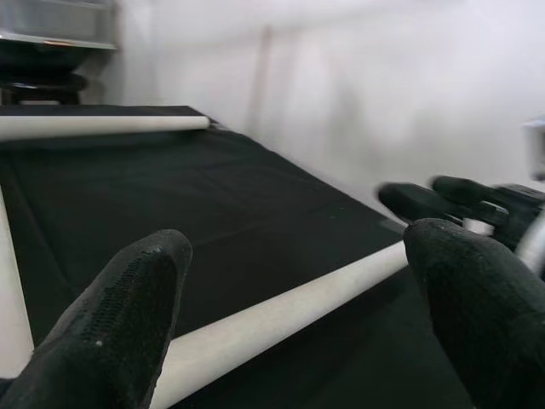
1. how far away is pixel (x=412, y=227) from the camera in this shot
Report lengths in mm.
Estimated at 98 mm.
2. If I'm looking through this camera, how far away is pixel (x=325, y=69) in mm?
The camera is 691 mm from pixel (x=325, y=69).
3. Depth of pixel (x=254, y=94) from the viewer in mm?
It's roughly 800 mm from the lens.
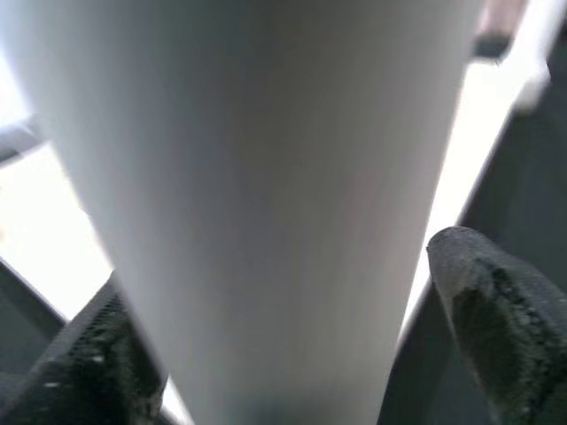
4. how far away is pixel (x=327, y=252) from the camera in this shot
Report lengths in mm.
Estimated at 50 mm.
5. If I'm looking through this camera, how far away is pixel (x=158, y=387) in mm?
The camera is 68 mm from pixel (x=158, y=387).
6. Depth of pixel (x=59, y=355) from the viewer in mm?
It's roughly 58 mm from the lens.
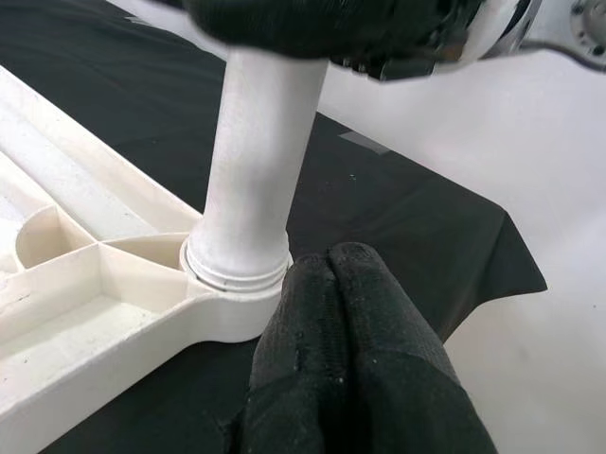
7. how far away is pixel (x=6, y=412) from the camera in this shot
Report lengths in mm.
Estimated at 117 mm.
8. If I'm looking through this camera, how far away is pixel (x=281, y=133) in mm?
The camera is 153 mm from pixel (x=281, y=133).
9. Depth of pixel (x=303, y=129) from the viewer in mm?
It's roughly 159 mm from the lens.
